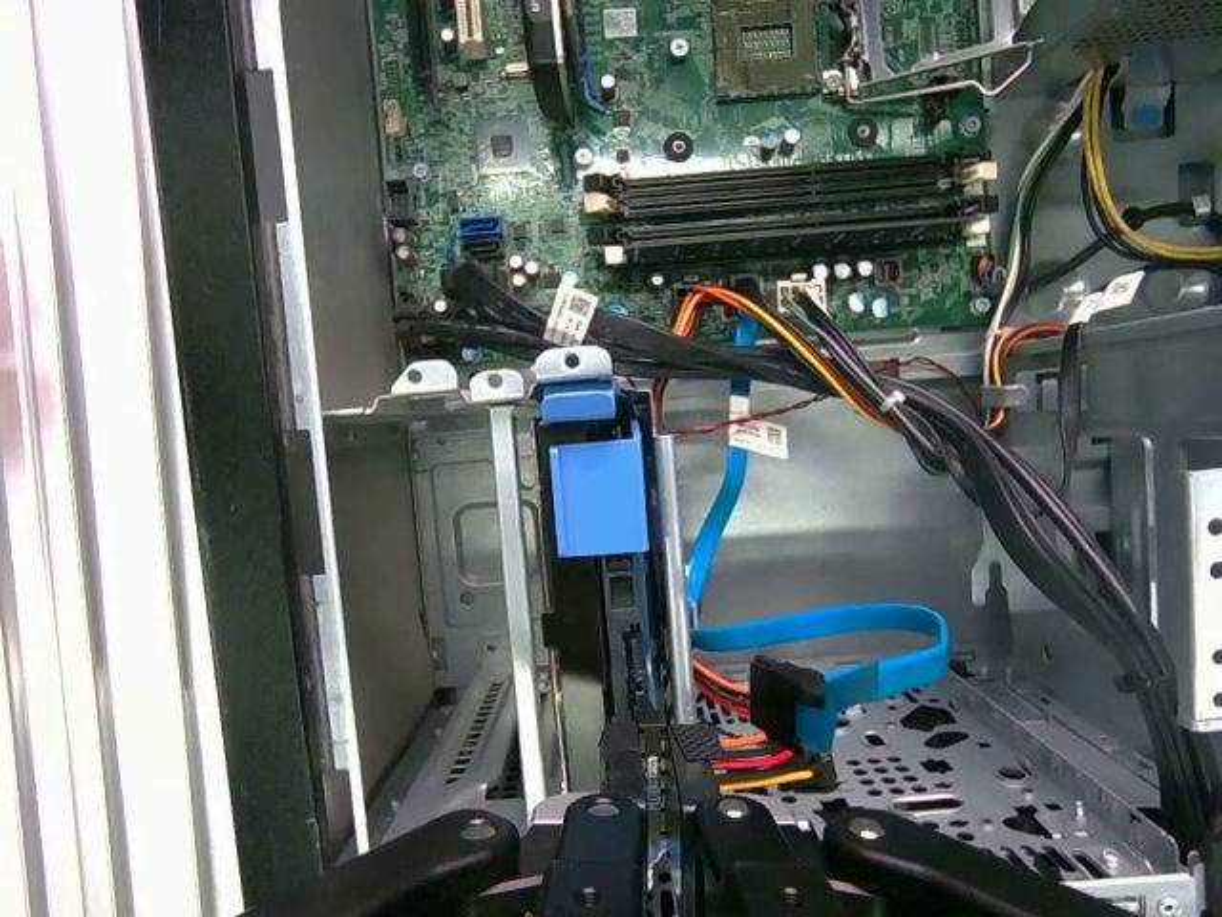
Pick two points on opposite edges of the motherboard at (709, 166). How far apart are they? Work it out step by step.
Real size ≈ 24.2 cm
Endpoints: (384, 166), (991, 166)
Size in the image = 991 - 384 = 607 px
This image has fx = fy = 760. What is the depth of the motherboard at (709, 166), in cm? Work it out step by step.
Depth = focal length × real size / size in the image = 760 × 24.2 / 607 = 30.3 cm
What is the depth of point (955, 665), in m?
0.34
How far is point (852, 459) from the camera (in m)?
0.34
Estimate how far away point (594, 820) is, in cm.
10.5
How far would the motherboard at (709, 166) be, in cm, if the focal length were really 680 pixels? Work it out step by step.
Depth = focal length × real size / size in the image = 680 × 24.2 / 607 = 27.1 cm
